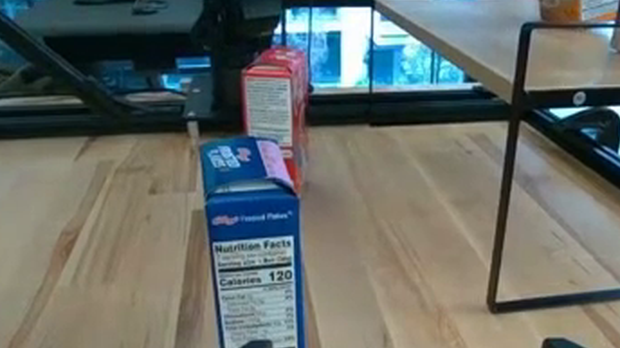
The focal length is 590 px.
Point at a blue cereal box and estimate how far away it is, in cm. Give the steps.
Location: (249, 192)
Opposite edges: (211, 271), (299, 262)
Apparent span = √((299 − 211)² + (271 − 262)²) = 88 px
Real span ≈ 4.0 cm
Depth = focal length × real span ÷ apparent span = 590 × 4.0 ÷ 88 = 26.8 cm
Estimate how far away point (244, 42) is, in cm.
65.2
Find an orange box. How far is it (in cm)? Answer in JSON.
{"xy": [273, 74], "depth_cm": 45.6}
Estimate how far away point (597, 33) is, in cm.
47.0
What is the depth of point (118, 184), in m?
0.564
